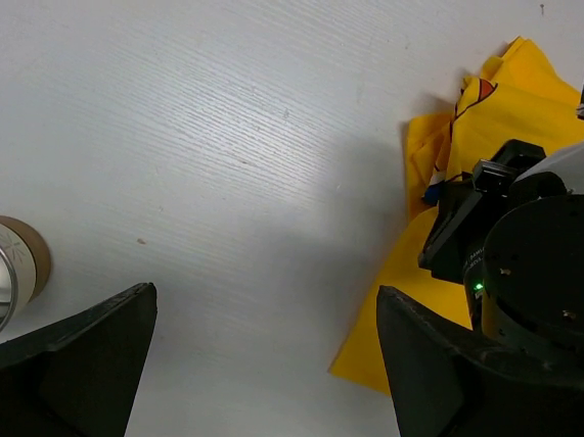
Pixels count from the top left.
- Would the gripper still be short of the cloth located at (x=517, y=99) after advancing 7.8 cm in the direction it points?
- yes
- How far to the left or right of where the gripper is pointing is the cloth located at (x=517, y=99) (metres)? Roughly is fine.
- right by 0.18 m
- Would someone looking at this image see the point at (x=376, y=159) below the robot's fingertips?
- no
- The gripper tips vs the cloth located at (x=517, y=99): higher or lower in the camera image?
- lower
